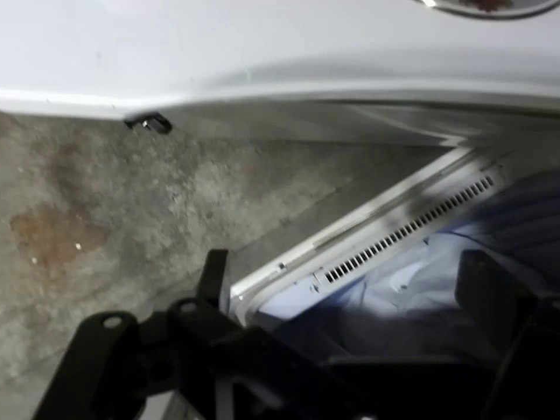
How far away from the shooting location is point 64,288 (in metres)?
1.136

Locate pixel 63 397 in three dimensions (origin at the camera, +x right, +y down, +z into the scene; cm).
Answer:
(-4.2, 3.7, 8.2)

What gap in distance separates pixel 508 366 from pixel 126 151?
3.691 ft

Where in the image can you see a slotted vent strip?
(409, 228)

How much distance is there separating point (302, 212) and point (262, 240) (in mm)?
128

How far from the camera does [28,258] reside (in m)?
1.124

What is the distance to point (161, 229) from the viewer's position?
1.125 meters

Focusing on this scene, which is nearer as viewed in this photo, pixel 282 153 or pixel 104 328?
pixel 104 328

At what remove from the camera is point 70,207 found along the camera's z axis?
1114mm

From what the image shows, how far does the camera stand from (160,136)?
110.2 centimetres

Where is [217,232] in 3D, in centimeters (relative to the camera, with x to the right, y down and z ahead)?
(-16.5, 6.0, 112.7)

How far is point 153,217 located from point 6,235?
1.296ft

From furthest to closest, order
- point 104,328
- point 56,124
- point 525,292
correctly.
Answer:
point 56,124, point 525,292, point 104,328

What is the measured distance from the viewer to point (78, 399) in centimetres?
8.2

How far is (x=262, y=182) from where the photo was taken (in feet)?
3.653

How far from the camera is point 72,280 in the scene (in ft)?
3.720

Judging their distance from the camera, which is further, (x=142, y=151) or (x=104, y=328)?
(x=142, y=151)

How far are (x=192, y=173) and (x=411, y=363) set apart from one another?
3.461 feet
